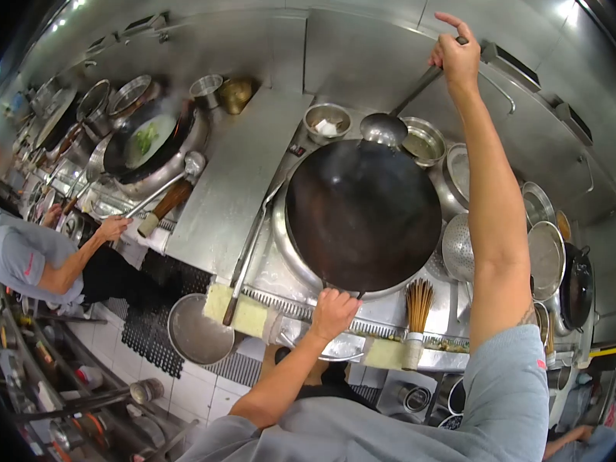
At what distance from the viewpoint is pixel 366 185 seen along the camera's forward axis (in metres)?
0.727

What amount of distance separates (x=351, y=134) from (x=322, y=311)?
0.808m

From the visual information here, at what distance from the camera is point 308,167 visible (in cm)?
65.3

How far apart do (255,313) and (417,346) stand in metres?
0.516

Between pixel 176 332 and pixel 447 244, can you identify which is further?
pixel 176 332

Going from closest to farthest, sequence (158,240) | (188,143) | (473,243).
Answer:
(473,243) → (158,240) → (188,143)

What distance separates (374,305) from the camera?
0.760 m

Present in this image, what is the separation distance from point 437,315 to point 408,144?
0.672 m

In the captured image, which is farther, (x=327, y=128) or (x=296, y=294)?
(x=327, y=128)

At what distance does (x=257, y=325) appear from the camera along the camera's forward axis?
0.668m

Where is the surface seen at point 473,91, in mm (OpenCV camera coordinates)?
(233, -200, 230)

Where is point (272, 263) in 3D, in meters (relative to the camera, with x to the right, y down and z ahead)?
(-0.120, 0.110, 0.792)

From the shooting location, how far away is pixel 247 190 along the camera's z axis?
82.2 centimetres

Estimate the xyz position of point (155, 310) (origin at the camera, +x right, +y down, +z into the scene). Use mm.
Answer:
(-1225, 631, 1522)

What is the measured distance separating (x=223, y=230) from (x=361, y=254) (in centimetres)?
46.3

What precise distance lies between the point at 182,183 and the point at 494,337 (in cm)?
105.1

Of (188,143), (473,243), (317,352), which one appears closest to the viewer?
(473,243)

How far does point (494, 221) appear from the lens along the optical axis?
0.225 meters

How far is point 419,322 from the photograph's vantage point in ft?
2.147

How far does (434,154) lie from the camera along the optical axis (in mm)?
863

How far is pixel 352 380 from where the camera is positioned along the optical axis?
1.341 meters

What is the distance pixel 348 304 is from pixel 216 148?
84.5cm

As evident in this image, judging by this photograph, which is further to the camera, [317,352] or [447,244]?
[447,244]
